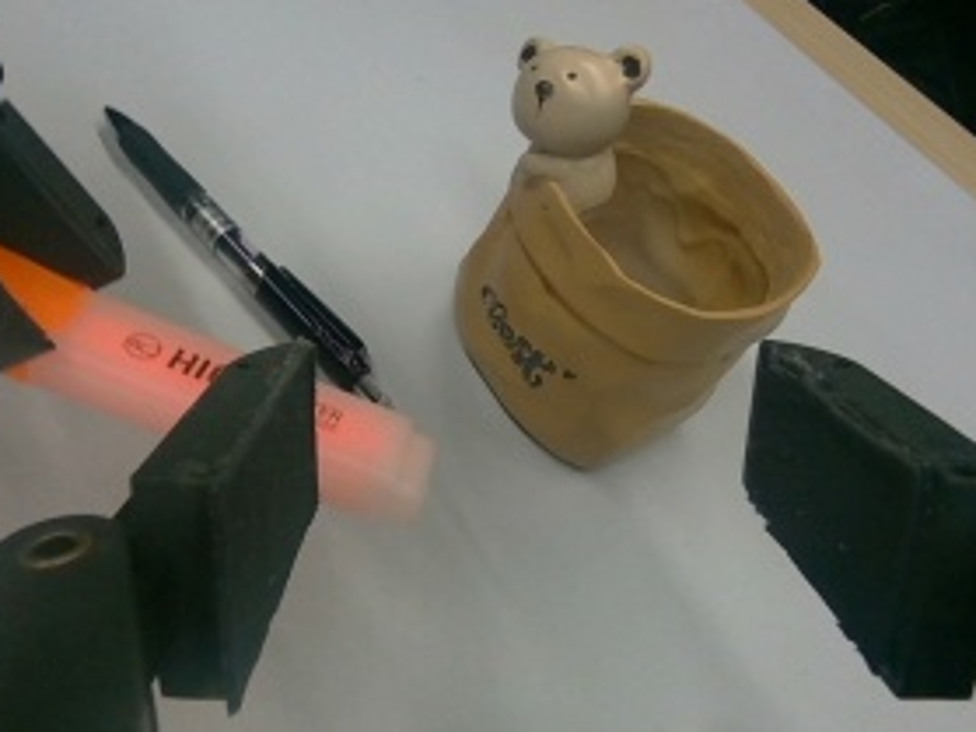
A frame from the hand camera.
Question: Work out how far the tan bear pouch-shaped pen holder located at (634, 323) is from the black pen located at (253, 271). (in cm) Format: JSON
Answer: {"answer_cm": 12.0}

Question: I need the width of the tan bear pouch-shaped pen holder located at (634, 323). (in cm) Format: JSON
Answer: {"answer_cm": 6.8}

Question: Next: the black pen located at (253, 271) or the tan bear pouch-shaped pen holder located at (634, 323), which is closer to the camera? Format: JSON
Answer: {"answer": "tan bear pouch-shaped pen holder"}

